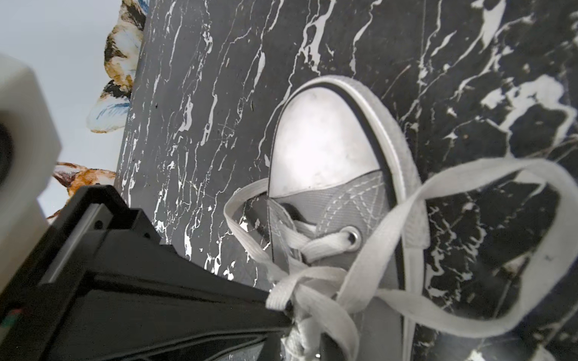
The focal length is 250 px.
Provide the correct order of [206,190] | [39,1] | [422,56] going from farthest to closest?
[39,1] > [206,190] > [422,56]

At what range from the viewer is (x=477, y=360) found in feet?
0.329

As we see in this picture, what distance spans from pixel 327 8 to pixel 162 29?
319mm

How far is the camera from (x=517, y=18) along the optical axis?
0.107m

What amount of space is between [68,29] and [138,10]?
0.117 m

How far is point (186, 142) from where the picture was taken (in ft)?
1.028

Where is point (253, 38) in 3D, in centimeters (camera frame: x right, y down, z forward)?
(-3.0, -11.6, 23.7)

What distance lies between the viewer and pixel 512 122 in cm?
10.4

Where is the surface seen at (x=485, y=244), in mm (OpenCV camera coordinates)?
(85, 26, 104)

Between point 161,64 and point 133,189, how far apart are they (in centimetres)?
19.0

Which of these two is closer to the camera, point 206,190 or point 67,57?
point 206,190

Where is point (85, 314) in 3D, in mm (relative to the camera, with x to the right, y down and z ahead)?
(-68, 42, 86)

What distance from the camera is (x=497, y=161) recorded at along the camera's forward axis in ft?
0.339

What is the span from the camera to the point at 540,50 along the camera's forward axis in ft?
0.331

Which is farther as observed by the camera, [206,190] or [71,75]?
[71,75]

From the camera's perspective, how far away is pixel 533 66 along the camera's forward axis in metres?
0.102

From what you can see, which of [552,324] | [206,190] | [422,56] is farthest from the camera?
[206,190]

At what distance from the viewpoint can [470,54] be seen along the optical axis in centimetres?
11.7

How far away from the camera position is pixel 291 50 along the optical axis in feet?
0.660

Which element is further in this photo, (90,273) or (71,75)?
(71,75)

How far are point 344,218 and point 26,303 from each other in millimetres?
115

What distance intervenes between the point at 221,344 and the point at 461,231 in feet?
0.392

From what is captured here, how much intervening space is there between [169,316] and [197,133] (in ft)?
0.759
